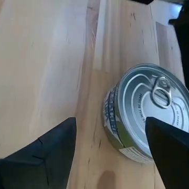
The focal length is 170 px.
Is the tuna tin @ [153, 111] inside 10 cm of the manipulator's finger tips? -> yes
